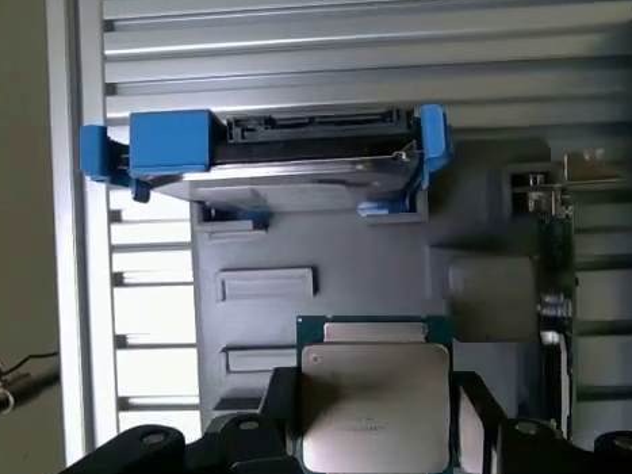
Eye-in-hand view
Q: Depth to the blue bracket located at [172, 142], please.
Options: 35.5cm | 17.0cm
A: 17.0cm
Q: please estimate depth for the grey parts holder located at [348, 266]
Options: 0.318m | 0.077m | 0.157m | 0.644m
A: 0.318m
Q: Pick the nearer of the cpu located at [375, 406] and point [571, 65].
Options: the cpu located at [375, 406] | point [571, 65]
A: the cpu located at [375, 406]
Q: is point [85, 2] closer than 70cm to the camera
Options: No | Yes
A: Yes
